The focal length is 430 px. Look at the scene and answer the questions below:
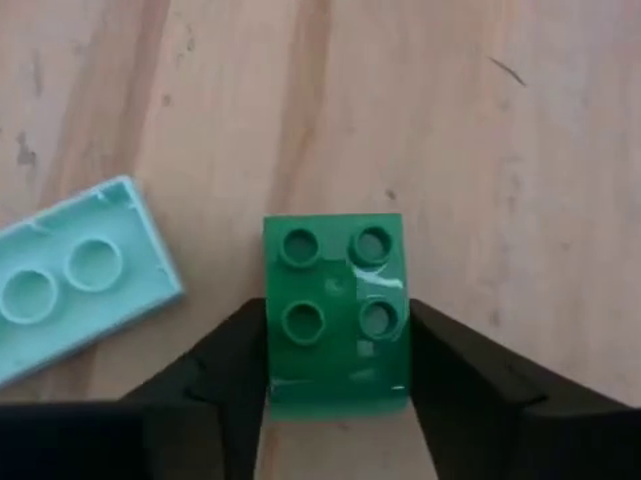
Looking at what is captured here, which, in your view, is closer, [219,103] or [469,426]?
[469,426]

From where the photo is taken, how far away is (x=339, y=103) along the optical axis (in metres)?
0.124

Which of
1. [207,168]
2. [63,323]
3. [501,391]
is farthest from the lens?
[207,168]

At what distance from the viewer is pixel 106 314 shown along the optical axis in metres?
0.094

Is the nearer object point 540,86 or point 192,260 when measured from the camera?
point 192,260

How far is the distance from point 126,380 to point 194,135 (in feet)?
0.217

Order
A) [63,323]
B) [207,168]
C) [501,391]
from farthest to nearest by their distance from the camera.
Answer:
[207,168] > [63,323] > [501,391]

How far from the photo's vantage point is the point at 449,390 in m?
0.080

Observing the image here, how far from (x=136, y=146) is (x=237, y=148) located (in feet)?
0.089

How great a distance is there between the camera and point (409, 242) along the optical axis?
0.120 metres

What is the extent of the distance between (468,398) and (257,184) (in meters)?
0.073

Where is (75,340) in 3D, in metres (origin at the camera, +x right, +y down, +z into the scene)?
(-0.054, 0.022, 0.091)

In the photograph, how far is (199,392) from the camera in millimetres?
60

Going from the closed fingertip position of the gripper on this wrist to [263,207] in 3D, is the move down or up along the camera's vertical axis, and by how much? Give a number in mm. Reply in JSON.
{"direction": "up", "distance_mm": 28}

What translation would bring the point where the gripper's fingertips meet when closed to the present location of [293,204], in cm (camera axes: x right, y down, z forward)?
(-1.1, -2.9, 0.7)

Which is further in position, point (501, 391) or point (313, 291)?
point (313, 291)

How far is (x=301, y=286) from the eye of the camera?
0.094 meters

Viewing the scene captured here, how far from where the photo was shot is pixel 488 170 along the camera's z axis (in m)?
0.127

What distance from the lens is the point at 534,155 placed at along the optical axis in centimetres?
13.0

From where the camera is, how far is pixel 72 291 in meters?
0.094

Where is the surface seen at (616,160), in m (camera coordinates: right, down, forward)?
(0.087, -0.024, 0.133)

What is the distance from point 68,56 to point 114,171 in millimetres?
37

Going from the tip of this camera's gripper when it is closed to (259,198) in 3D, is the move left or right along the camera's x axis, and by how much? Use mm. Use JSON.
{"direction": "left", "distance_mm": 20}

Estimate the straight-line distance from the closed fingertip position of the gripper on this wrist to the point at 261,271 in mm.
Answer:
22

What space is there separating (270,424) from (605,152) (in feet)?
0.406

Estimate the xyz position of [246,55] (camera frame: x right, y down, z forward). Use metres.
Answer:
(-0.022, -0.053, 0.123)

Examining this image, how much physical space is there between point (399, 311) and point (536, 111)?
0.266 feet
